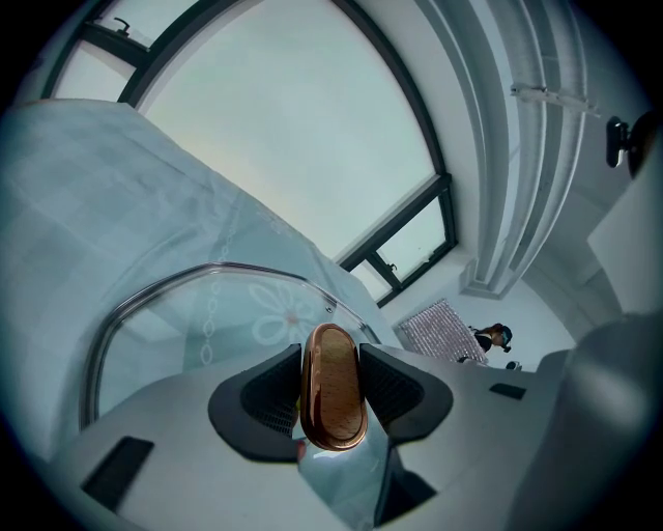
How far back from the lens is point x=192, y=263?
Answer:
Somewhere near 15.4 centimeters.
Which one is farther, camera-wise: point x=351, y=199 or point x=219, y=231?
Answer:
Point x=351, y=199 sits farther back.
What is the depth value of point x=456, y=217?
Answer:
About 121.9 centimeters from the camera.
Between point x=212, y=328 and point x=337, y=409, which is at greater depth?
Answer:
I'd go with point x=212, y=328.
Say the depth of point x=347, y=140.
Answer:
Estimated at 71.4 centimeters.
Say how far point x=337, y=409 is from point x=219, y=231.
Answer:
I'd say 29.5 centimeters.
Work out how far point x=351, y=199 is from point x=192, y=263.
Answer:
About 95.7 centimeters.
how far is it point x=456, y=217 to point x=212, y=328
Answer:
~178.3 centimeters
